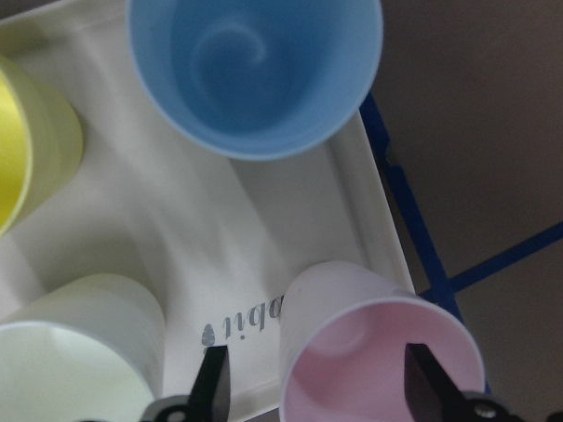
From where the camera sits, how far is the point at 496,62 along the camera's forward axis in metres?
0.23

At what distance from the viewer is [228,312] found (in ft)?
0.75

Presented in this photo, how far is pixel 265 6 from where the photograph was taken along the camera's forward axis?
7.33 inches

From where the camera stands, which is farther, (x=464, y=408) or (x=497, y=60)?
(x=497, y=60)

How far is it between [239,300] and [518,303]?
16.5cm

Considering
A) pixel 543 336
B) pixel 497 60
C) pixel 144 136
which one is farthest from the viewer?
pixel 543 336

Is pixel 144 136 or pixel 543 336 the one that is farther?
pixel 543 336

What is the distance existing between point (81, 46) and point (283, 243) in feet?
0.44

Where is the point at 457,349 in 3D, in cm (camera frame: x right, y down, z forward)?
(6.9, 5.4, 17.0)

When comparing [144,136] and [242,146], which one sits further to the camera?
[144,136]

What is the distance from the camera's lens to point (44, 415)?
183 millimetres

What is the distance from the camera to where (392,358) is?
214mm

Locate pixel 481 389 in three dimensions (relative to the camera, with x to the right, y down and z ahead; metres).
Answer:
(0.075, 0.068, 0.162)

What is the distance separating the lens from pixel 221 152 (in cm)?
13.1

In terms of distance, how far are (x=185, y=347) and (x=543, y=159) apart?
223 millimetres

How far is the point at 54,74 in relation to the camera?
19.7 cm

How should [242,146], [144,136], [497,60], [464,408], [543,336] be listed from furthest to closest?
1. [543,336]
2. [497,60]
3. [144,136]
4. [242,146]
5. [464,408]

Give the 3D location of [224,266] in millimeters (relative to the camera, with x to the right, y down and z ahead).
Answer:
(-29, 29, 224)

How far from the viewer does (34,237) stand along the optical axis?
0.685ft

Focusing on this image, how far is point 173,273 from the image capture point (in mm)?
221

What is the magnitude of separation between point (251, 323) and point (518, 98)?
0.620 feet

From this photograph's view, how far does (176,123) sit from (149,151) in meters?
0.09
